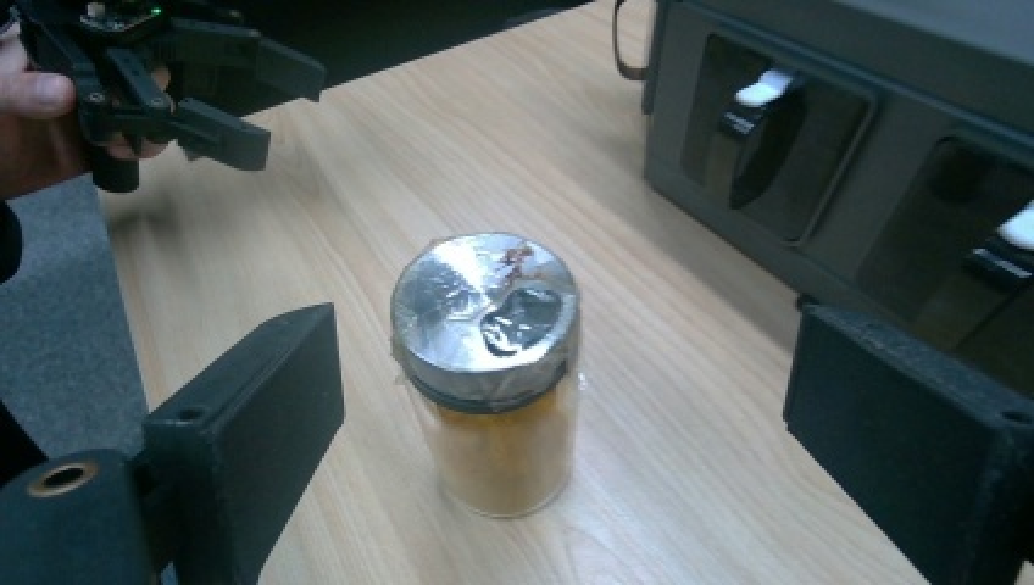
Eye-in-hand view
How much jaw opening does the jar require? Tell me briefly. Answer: Width-wise, the jar comes in at 5.2 cm.
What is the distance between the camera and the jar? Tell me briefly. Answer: The depth of the jar is 15.9 cm.
